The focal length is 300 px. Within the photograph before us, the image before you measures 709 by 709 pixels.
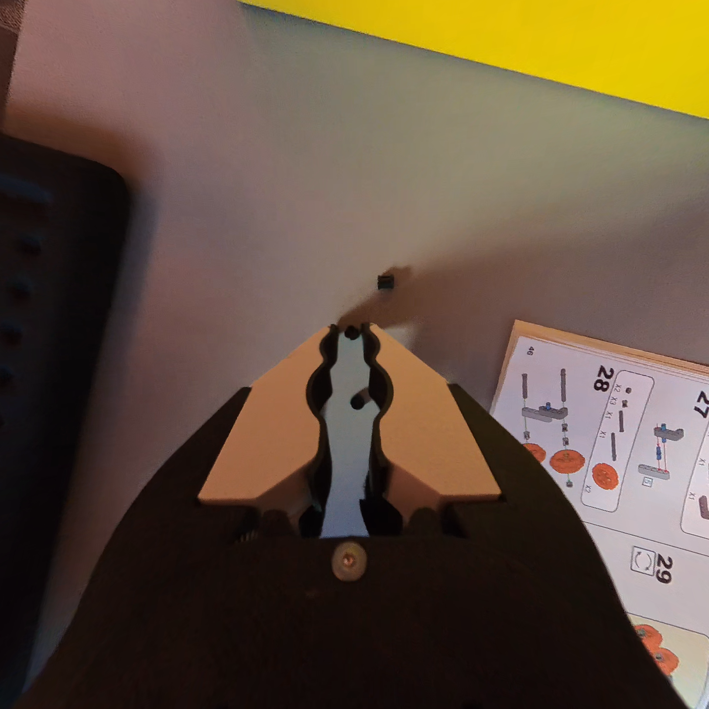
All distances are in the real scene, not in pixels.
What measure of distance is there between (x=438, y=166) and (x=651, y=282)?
0.395 ft

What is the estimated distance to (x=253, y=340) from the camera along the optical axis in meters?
0.158

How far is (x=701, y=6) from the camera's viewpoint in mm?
99

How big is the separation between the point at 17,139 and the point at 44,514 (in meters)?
0.186

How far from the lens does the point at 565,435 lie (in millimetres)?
152

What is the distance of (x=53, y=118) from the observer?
0.155m

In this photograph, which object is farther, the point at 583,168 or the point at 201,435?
the point at 583,168

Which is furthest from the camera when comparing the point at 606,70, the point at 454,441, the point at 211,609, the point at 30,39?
the point at 30,39

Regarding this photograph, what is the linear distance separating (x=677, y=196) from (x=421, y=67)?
0.140 m

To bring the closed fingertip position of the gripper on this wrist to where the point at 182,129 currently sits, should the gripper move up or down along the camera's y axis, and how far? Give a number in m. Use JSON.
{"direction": "up", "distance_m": 0.102}

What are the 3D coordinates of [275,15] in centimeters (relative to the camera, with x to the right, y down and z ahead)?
(-3.9, -16.8, 14.8)

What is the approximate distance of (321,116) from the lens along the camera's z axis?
15.0 cm

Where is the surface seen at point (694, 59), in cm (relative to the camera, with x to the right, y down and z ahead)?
(13.2, -11.5, 11.6)

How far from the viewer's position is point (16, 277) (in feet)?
0.459

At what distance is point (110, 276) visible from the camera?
0.502 ft

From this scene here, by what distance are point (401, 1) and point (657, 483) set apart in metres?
0.252

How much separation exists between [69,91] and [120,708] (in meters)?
0.245

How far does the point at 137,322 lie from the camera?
16.0 cm

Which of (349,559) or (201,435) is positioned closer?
(349,559)

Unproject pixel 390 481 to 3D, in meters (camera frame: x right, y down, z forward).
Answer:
(0.009, 0.030, 0.070)

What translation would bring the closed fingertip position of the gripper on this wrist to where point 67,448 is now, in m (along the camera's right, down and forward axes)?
(-0.150, 0.063, 0.004)

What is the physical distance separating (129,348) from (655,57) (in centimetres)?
27.1

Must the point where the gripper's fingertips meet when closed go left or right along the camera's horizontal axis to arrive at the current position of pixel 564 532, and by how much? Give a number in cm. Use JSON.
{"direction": "right", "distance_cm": 4.2}

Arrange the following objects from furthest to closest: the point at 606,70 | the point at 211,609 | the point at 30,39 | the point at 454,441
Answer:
1. the point at 30,39
2. the point at 606,70
3. the point at 454,441
4. the point at 211,609

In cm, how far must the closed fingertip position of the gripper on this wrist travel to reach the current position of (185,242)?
9.8

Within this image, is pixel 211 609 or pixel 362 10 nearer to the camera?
pixel 211 609

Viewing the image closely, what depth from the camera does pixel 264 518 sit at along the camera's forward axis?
6.0 cm
